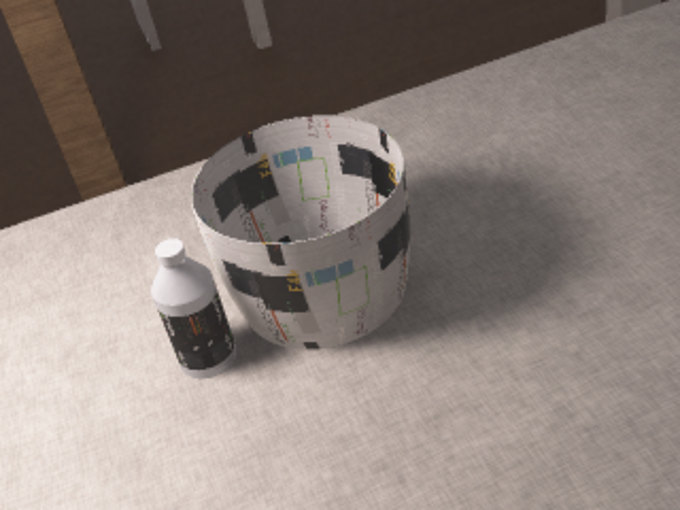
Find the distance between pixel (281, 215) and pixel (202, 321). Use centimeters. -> approximately 23.7 centimeters
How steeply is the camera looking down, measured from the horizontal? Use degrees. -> approximately 40°
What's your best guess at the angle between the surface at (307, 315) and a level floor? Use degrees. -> approximately 83°
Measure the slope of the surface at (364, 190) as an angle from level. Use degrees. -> approximately 83°
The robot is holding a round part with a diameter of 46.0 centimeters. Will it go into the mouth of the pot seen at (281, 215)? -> no
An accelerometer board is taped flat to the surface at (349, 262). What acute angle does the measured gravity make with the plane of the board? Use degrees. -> approximately 2°
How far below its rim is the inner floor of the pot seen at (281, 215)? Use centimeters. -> approximately 17.3 centimeters
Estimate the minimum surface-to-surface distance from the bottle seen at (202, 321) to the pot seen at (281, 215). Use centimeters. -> approximately 1.1 centimeters
